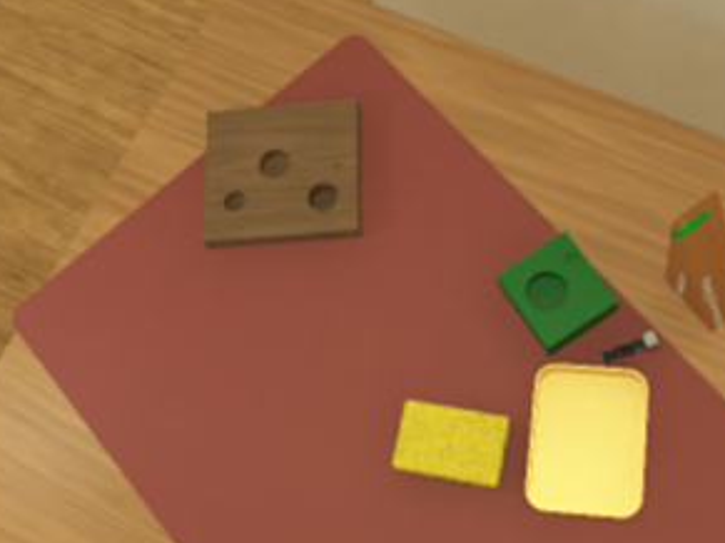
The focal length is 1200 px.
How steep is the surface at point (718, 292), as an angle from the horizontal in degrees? Roughly 67°
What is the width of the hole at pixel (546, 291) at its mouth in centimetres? Roughly 3.6 centimeters
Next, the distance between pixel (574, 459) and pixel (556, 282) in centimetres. Roughly 15.0 centimeters
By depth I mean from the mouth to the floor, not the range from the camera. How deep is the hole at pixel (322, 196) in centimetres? Roughly 1.8 centimeters
